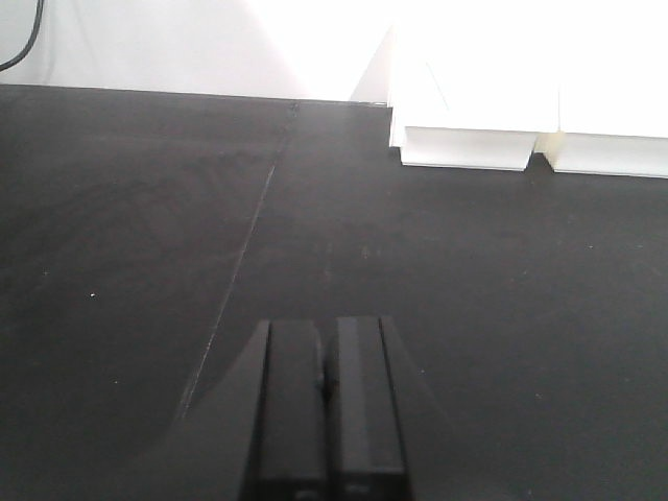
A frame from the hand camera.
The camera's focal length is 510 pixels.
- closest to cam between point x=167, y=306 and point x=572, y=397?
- point x=572, y=397
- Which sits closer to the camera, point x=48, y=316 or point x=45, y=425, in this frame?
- point x=45, y=425
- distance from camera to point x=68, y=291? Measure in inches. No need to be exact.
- about 14 inches
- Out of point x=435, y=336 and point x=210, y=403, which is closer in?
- point x=210, y=403
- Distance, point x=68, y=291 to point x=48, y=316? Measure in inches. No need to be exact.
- about 1 inch
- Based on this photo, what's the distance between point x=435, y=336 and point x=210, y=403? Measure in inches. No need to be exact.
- about 11 inches
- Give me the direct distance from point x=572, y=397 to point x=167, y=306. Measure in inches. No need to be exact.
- about 10 inches
